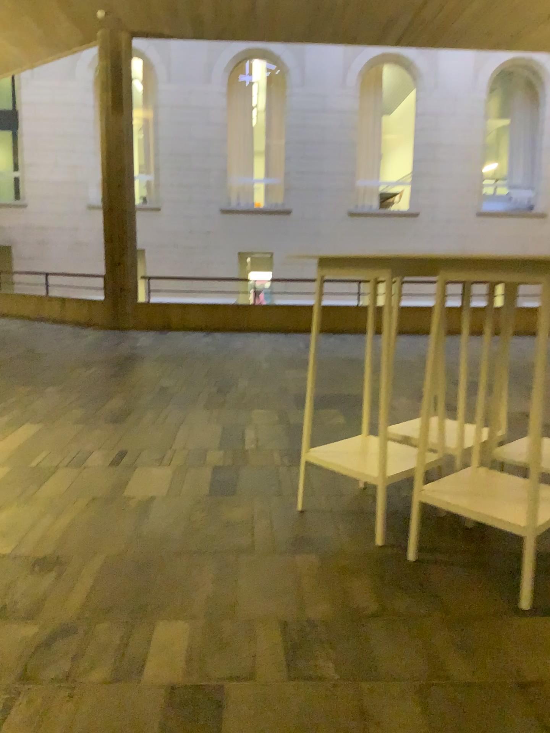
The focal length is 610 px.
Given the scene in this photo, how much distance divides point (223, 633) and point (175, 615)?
0.62 ft

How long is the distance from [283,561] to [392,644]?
619 millimetres

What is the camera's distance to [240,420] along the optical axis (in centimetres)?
440

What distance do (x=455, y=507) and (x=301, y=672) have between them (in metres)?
0.87

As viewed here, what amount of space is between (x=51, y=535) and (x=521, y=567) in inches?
72.5

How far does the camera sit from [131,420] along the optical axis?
14.4ft

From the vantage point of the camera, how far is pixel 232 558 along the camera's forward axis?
2.39m

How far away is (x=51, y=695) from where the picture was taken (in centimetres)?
161

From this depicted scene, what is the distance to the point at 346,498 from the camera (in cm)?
302

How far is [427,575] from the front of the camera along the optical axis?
2266 mm

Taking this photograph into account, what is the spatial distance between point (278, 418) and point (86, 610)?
259 cm

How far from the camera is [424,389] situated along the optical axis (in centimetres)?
233

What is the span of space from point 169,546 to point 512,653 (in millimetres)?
1320

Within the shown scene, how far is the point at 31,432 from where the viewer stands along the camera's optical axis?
405cm

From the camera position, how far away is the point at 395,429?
117 inches

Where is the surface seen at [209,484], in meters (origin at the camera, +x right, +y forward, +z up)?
(-0.34, 3.19, -0.66)

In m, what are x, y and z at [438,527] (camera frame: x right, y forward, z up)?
(0.72, 2.67, -0.74)

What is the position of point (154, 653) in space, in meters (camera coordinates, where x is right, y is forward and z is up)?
(-0.35, 1.79, -0.87)
